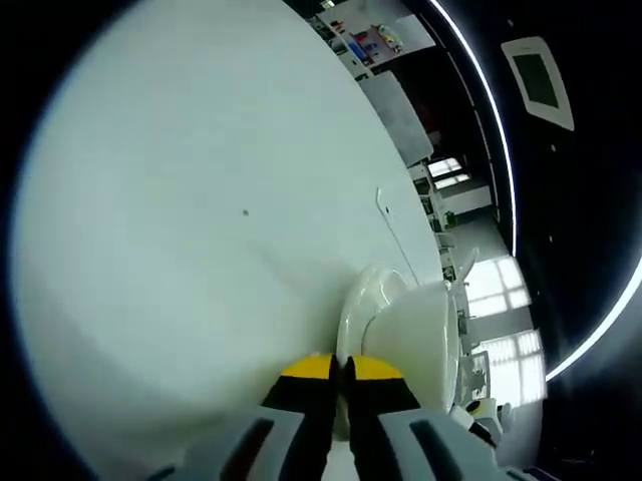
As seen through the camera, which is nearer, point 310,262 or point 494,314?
point 310,262

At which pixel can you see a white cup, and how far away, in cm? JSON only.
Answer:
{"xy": [415, 340], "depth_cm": 10.8}

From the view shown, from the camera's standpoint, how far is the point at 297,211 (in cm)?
13.7

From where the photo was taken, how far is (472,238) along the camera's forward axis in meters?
5.36

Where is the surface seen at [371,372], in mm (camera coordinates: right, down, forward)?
(16, 54, 91)

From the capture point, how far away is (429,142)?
32.22 inches

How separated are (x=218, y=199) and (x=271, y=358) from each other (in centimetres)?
8.1

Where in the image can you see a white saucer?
(354, 307)

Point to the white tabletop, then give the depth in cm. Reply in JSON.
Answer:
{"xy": [200, 219], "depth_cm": 7.8}

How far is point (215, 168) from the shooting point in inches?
3.44

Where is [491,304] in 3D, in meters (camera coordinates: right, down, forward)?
(3.688, 1.056, 4.045)

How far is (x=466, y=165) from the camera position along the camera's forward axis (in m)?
4.70

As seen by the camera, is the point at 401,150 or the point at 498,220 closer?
the point at 401,150

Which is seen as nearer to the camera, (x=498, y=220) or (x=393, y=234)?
(x=393, y=234)

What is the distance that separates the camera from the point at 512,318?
3450 millimetres

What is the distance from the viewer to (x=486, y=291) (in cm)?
434.3

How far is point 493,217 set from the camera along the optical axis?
522.4 centimetres

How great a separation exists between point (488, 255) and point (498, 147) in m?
2.94

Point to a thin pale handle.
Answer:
(466, 270)

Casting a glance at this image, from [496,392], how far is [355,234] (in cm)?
469.6

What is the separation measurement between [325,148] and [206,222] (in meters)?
0.16
